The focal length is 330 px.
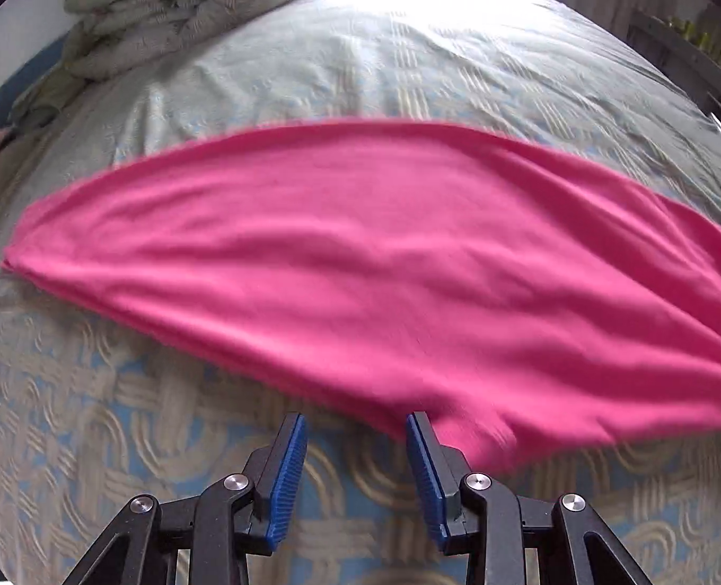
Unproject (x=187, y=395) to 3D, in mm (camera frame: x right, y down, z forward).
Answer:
(-89, 50, 145)

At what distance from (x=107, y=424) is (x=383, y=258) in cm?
18.4

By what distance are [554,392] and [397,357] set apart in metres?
0.068

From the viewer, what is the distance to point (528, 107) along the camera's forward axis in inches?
8.04

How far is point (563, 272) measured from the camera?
133 mm

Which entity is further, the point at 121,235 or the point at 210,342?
the point at 121,235

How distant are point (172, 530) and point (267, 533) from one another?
0.026 metres

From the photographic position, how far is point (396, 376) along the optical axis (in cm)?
12.1

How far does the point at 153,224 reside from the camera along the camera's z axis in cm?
18.4

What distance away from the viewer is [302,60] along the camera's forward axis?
275 mm

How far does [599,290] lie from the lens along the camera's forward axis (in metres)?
0.125

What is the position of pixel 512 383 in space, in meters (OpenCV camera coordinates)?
(0.061, 0.035, 0.117)

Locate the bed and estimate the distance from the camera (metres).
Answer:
[154, 441], 0.134 metres

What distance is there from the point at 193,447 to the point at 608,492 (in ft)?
0.671

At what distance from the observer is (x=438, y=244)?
0.148 meters

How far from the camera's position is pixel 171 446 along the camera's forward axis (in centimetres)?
13.3

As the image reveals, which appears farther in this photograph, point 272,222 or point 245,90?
point 245,90

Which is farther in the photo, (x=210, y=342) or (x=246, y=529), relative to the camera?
(x=210, y=342)
